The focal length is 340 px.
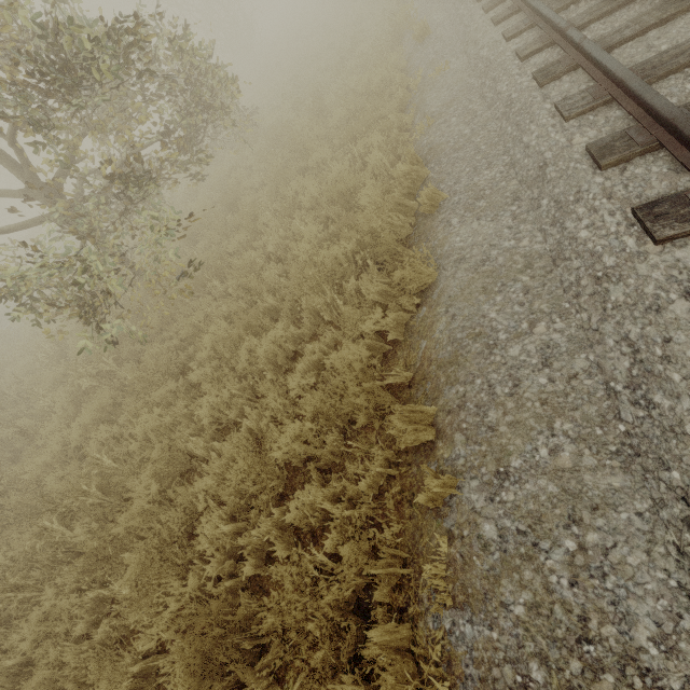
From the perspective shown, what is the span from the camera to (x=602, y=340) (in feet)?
7.54

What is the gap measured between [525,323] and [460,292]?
2.32 ft

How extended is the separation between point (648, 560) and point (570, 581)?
0.37 meters

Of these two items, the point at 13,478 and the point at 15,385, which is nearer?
the point at 13,478

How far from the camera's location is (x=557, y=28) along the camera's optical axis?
4457mm

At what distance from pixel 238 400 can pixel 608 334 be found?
392cm

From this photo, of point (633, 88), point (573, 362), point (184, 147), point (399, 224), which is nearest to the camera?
point (573, 362)

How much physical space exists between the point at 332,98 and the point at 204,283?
7144 mm

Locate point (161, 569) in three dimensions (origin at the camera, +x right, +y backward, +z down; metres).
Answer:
(-1.76, -3.29, 2.15)

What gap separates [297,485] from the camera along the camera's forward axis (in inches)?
141

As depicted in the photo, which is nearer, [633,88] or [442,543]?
[442,543]

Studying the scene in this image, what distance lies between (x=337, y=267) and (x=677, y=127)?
3.49m

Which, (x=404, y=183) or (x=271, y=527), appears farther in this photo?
(x=404, y=183)

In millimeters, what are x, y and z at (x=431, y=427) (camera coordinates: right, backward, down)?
(713, -2836, 678)

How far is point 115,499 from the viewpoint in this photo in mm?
4469

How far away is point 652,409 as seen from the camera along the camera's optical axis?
1.93 metres

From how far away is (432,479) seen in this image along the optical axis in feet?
7.74

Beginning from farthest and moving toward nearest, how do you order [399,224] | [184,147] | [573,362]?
[184,147]
[399,224]
[573,362]

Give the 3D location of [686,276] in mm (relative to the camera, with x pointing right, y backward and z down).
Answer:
(2138, -2162, -429)

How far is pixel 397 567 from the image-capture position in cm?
263

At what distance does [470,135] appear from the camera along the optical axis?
15.5 ft

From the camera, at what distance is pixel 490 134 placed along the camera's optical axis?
14.8ft

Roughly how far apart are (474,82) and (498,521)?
648cm
